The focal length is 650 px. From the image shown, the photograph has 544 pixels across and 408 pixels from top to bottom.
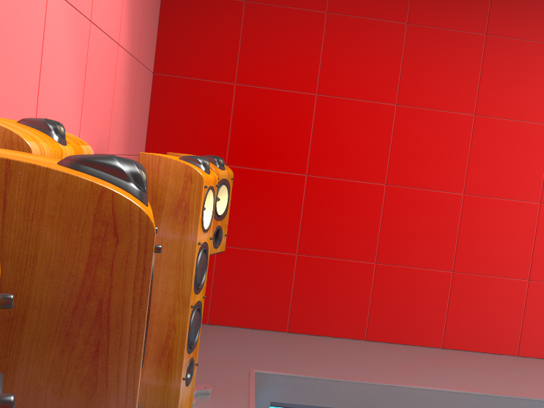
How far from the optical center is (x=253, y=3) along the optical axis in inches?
155

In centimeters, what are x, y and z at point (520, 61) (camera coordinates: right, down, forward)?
(155, -89, 400)

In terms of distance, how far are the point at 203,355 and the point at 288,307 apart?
0.80 meters

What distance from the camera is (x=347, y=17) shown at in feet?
13.0

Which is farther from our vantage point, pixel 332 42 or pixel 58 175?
pixel 332 42

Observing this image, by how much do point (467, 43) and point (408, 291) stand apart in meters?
1.59

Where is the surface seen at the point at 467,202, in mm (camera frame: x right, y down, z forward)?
(1233, -11, 4055)

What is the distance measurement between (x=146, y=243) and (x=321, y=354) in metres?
3.12

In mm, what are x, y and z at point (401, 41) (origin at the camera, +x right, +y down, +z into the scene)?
(798, -1003, 3975)

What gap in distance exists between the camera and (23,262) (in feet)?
2.29

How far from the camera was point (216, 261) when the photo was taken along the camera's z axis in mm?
4040

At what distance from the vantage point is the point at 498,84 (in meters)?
4.01

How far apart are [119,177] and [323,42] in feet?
11.0

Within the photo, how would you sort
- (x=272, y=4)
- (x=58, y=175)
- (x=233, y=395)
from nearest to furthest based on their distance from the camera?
(x=58, y=175) < (x=233, y=395) < (x=272, y=4)

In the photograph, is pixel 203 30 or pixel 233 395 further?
pixel 203 30

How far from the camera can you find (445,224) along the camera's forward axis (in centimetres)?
406

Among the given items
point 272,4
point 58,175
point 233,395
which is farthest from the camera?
point 272,4

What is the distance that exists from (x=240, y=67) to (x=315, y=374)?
186 cm

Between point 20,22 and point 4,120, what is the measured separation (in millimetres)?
445

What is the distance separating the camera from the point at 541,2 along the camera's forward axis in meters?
3.98

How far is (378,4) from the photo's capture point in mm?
3954

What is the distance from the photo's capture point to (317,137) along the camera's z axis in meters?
4.00

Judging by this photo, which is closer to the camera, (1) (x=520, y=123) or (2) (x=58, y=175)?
(2) (x=58, y=175)
